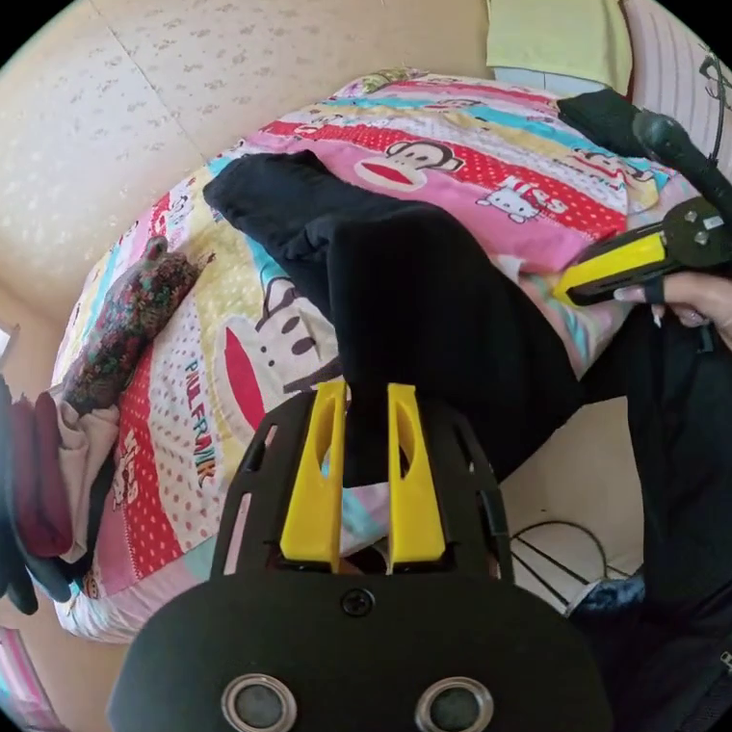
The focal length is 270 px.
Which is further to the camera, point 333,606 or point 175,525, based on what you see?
point 175,525

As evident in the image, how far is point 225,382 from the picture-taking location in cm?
28.1

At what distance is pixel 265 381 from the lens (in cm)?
26.4

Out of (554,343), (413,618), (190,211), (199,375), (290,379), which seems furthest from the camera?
(190,211)

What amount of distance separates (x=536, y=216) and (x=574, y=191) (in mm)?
119

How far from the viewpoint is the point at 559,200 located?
0.913 ft

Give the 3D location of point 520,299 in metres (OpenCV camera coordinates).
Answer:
(0.134, -0.061, 0.212)

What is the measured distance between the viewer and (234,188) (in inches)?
20.26

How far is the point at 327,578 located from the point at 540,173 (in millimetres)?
537

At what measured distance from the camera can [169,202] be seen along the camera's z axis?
922 mm

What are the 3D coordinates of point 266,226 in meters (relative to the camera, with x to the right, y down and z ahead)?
(-0.157, -0.224, 0.387)

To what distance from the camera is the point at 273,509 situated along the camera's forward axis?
0.217 feet

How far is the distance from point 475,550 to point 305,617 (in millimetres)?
44

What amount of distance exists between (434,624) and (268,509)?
0.05 m

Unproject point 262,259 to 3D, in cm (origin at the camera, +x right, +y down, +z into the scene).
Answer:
(-15.7, -16.4, 38.2)

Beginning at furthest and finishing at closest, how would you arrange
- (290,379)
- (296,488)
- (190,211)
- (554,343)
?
(190,211) > (290,379) > (554,343) > (296,488)

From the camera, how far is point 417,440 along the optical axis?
0.09 metres

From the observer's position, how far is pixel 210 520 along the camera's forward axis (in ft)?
0.69

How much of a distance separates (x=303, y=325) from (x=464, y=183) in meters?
0.34

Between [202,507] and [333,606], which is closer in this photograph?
[333,606]

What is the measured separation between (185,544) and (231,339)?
24.6 centimetres

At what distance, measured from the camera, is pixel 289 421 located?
0.10m

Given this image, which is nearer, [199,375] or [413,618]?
[413,618]
